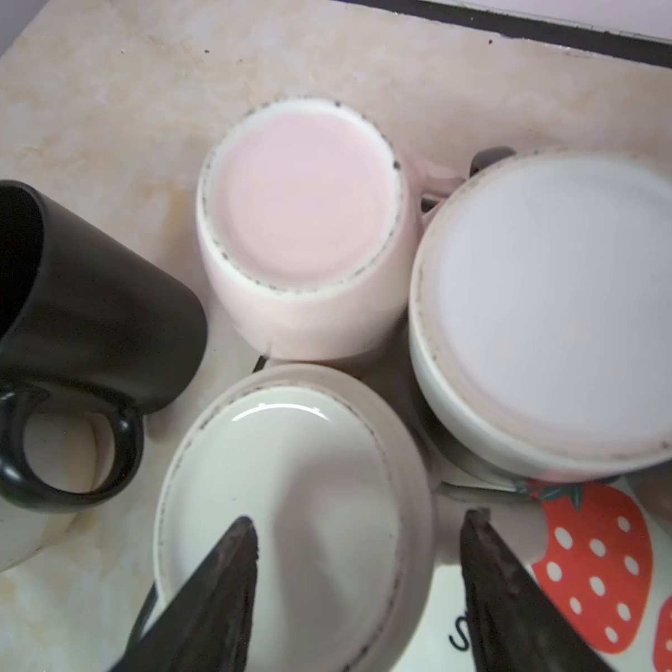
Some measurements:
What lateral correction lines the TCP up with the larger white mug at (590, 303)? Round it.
right 5 centimeters
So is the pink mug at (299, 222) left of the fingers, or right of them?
left
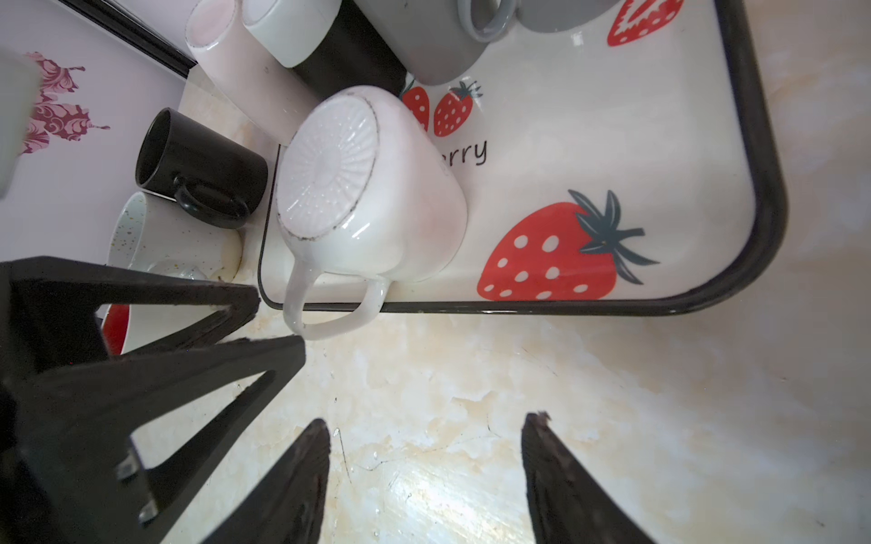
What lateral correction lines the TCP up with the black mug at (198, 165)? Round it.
left 22 centimeters
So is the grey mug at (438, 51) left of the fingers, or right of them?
right
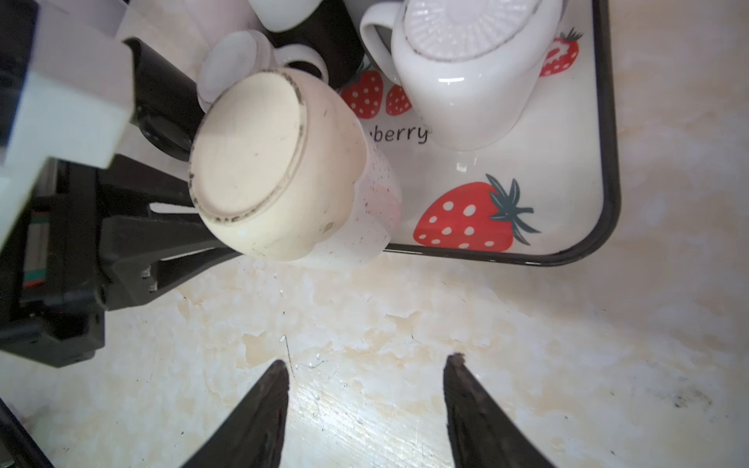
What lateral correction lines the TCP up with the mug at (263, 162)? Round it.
left 4 centimeters
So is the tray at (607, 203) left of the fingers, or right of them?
right
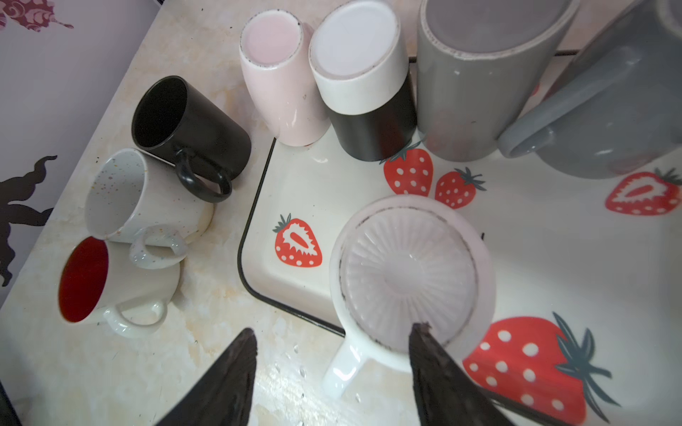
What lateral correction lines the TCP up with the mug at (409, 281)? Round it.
right 4 centimeters
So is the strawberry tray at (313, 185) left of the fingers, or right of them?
left
